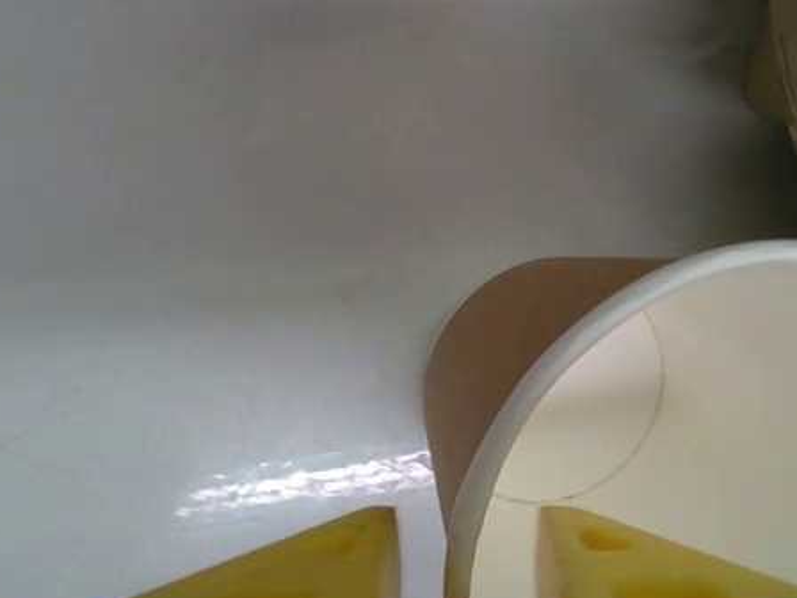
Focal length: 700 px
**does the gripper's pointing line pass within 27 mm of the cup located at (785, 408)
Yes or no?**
No

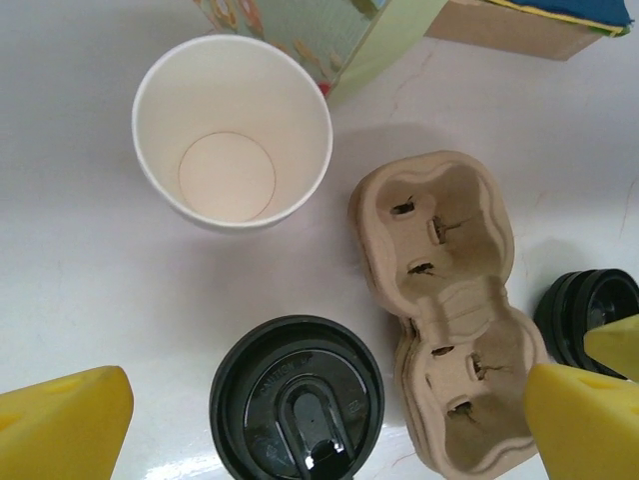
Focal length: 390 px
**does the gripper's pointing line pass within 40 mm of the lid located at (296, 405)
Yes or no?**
No

